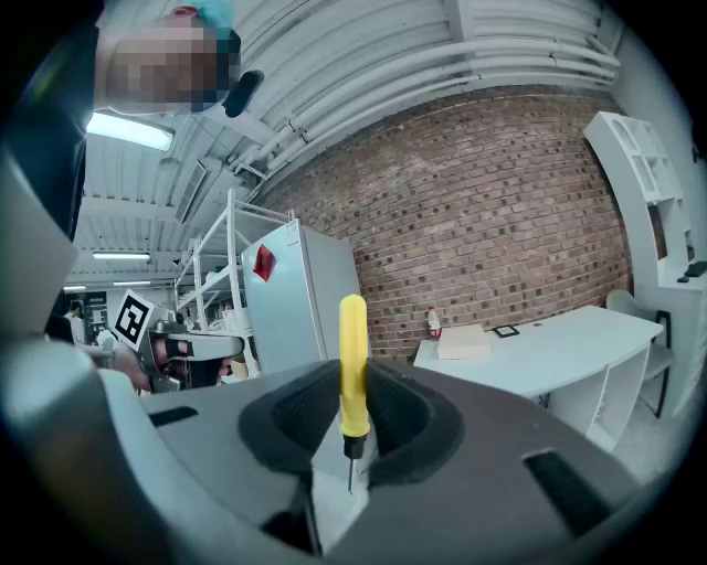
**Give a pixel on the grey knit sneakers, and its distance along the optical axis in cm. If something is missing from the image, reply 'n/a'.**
n/a

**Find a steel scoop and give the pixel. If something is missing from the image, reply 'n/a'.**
n/a

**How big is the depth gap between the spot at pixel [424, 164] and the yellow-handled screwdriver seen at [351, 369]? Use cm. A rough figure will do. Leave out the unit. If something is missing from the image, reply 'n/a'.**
88

